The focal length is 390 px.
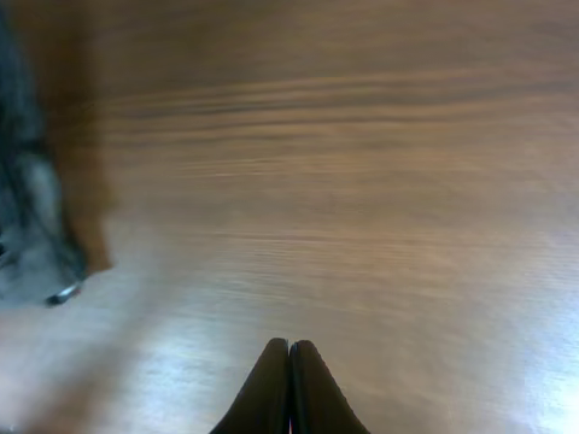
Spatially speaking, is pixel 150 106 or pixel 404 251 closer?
pixel 404 251

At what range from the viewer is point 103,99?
30.8cm

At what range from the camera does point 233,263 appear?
11.47 inches

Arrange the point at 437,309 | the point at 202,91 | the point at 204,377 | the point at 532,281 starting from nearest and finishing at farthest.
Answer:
the point at 532,281
the point at 437,309
the point at 202,91
the point at 204,377

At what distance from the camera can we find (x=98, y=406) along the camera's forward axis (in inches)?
14.88

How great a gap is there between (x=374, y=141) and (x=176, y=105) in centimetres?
14.6

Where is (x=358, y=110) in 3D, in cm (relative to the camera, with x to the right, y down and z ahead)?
(4.2, -6.5, 23.8)

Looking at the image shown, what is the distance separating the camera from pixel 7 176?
1.044 feet

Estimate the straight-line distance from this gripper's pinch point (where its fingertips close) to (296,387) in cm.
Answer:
2.4

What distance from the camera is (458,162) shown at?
0.22 meters

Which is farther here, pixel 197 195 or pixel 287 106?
pixel 197 195

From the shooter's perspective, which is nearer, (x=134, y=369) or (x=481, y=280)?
(x=481, y=280)

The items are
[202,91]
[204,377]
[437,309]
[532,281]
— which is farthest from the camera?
[204,377]

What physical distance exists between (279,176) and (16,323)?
0.34m

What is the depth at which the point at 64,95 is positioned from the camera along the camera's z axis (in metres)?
0.32

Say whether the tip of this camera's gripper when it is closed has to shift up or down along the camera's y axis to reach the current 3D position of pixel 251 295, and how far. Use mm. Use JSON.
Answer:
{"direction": "down", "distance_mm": 24}

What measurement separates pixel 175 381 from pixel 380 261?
0.21m

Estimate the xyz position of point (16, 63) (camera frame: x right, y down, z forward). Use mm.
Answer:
(-228, -128, 323)

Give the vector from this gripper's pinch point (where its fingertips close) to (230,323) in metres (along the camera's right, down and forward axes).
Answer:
(-0.045, 0.048, 0.207)

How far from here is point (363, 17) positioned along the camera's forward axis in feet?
0.75

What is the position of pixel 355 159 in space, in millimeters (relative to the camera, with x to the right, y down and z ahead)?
(41, -36, 245)

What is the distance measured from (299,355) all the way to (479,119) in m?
0.19

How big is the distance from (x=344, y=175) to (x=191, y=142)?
4.58 inches

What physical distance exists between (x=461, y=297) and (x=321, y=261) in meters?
0.09

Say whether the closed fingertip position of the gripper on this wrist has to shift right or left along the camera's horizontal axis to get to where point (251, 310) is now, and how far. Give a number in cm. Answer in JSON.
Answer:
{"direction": "left", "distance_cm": 2.8}

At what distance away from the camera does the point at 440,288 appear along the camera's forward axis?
24.0 centimetres

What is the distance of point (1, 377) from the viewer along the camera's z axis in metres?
0.43
